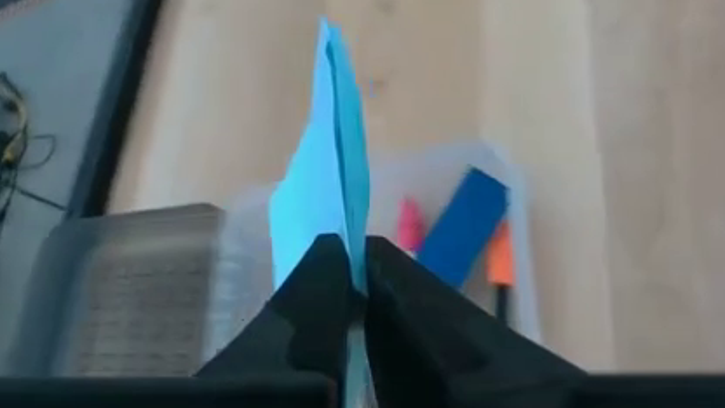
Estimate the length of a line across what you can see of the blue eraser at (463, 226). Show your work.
True span ≈ 1.9 cm
Edge pixels: (442, 213), (486, 241)
Span in pixels = √((486 − 442)² + (241 − 213)²) = 52 px
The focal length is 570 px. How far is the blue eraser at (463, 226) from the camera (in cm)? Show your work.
Depth = focal length × true span / span in pixels = 570 × 1.9 / 52 = 20.8 cm
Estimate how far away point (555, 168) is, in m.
0.22
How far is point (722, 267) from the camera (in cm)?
17.7
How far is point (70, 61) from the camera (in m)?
2.50
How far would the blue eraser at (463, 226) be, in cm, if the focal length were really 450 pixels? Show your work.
Depth = focal length × true span / span in pixels = 450 × 1.9 / 52 = 16.4 cm
